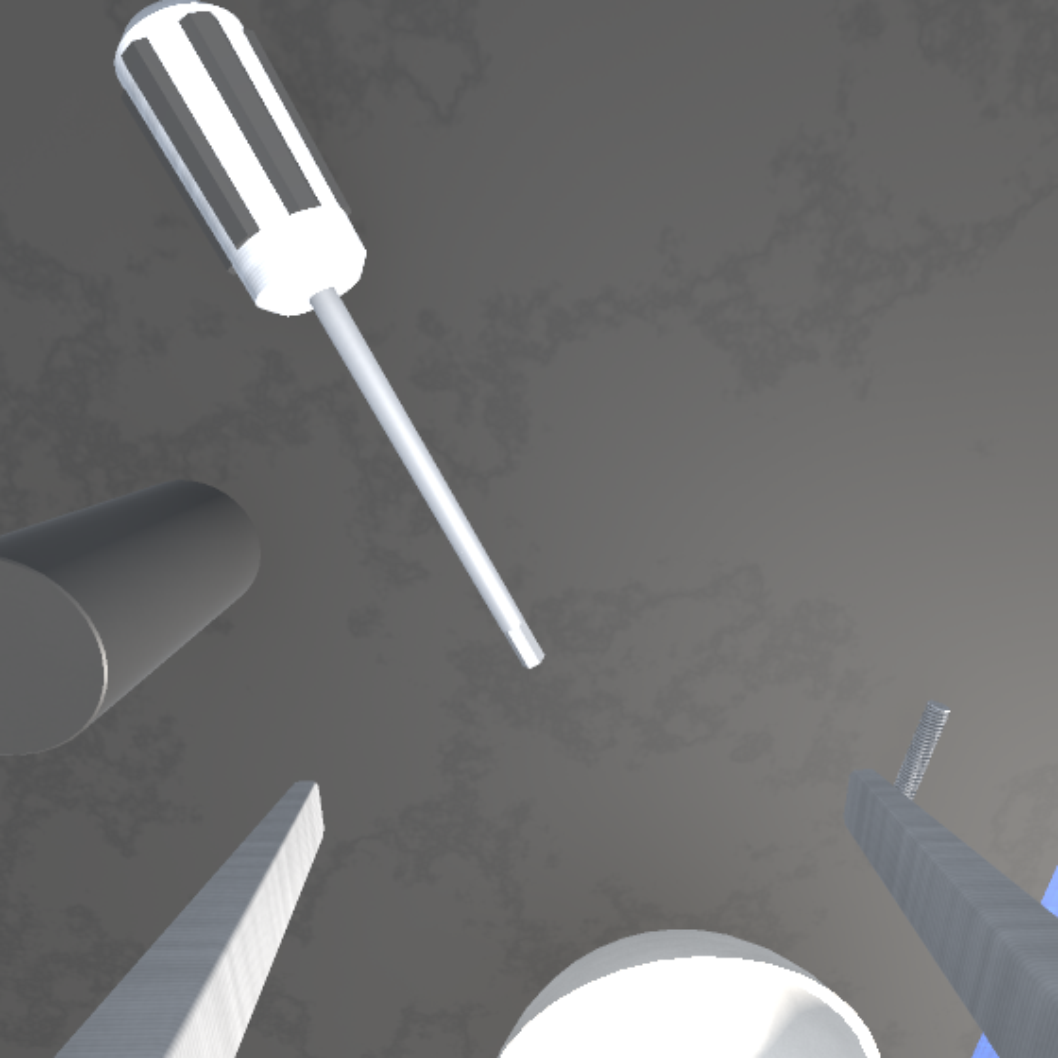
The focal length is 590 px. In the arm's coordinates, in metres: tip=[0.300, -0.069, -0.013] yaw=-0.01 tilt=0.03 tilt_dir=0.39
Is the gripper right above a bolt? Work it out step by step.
Bolt: pixel (921, 749)
Going straight down, the gripper lands at: (565, 700)
Error right in the image ≈ 0.086 m
Error up in the image ≈ -0.013 m
Image right, in the arm's axes = (cos(yaw), sin(yaw)) = (cos(-0.01), sin(-0.01)) = (1.000, -0.010)
Image up, in the arm's axes = (-sin(yaw), cos(yaw)) = (0.010, 1.000)
Move = error right × image right + error up × image up = 0.086 × (1.000, -0.010) + (-0.013) × (0.010, 1.000) = (0.086, -0.014) m
Goal = tip + move = (0.300, -0.069) + (0.086, -0.014) = (0.386, -0.083) m
Length of the move = √(0.086² + (-0.014)²) = 0.087 m
Lined up (within 0.02 m)? 0.087 ≥ 0.02, so no
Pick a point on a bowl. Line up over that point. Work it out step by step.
Bowl: pixel (686, 1006)
Going straight down, the gripper lands at: (565, 700)
Error right in the image ≈ 0.034 m
Error up in the image ≈ -0.096 m
Image right, in the arm's axes = (cos(yaw), sin(yaw)) = (cos(-0.01), sin(-0.01)) = (1.000, -0.010)
Image up, in the arm's axes = (-sin(yaw), cos(yaw)) = (0.010, 1.000)
Move = error right × image right + error up × image up = 0.034 × (1.000, -0.010) + (-0.096) × (0.010, 1.000) = (0.033, -0.096) m
Goal = tip + move = (0.300, -0.069) + (0.033, -0.096) = (0.333, -0.165) m
Length of the move = √(0.033² + (-0.096)²) = 0.102 m
Lined up before moving (within 0.02 m)? 0.102 ≥ 0.02, so no
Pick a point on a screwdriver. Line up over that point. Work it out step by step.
Screwdriver: pixel (276, 218)
Going straight down, the gripper lands at: (565, 700)
Error right in the image ≈ -0.048 m
Error up in the image ≈ 0.102 m
Image right, in the arm's axes = (cos(yaw), sin(yaw)) = (cos(-0.01), sin(-0.01)) = (1.000, -0.010)
Image up, in the arm's axes = (-sin(yaw), cos(yaw)) = (0.010, 1.000)
Move = error right × image right + error up × image up = -0.048 × (1.000, -0.010) + 0.102 × (0.010, 1.000) = (-0.047, 0.102) m
Goal = tip + move = (0.300, -0.069) + (-0.047, 0.102) = (0.253, 0.033) m
Length of the move = √((-0.047)² + 0.102²) = 0.112 m
Lined up before moving (within 0.02 m)? 0.112 ≥ 0.02, so no
